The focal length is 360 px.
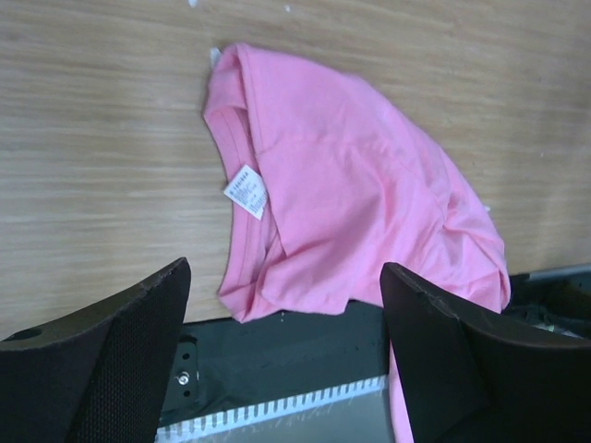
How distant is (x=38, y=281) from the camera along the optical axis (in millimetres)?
268

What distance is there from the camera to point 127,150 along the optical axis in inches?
10.55

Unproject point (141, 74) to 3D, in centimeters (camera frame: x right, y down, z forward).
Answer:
(-11.1, -10.7, 25.8)

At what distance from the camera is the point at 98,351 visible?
7.8cm

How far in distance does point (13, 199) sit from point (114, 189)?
0.212ft

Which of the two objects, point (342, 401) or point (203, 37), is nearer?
point (203, 37)

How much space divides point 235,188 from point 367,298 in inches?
7.00

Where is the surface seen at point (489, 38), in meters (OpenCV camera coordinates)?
(0.198, -0.190, 0.367)

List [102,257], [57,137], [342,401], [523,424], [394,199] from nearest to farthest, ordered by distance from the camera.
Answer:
[523,424] < [57,137] < [102,257] < [394,199] < [342,401]

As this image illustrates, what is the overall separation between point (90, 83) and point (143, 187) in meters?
0.080

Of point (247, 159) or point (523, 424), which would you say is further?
point (247, 159)

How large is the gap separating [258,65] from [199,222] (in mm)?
132

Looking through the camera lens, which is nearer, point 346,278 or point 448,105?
point 346,278

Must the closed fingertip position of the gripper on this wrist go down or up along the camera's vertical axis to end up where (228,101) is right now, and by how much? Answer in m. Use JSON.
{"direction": "up", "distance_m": 0.111}

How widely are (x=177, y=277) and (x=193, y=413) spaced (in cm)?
27.3

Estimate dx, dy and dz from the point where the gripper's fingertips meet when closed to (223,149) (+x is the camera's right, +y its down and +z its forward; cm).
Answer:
(-5.6, -7.9, 14.5)

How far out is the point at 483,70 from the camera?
0.375m

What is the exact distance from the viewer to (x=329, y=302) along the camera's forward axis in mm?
332

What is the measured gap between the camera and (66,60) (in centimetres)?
23.9

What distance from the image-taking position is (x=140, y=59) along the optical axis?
0.256 m

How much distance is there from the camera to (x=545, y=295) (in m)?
0.512

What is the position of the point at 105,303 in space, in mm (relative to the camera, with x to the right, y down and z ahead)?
(-51, 21, 97)

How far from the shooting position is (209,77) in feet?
0.908

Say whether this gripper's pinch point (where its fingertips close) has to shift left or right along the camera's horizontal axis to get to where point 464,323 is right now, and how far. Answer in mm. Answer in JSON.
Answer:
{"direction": "right", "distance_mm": 42}

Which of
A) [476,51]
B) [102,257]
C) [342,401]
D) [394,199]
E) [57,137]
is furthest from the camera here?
[342,401]

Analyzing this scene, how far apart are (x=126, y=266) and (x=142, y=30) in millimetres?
176

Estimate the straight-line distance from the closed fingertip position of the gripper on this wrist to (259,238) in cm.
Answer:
18.0
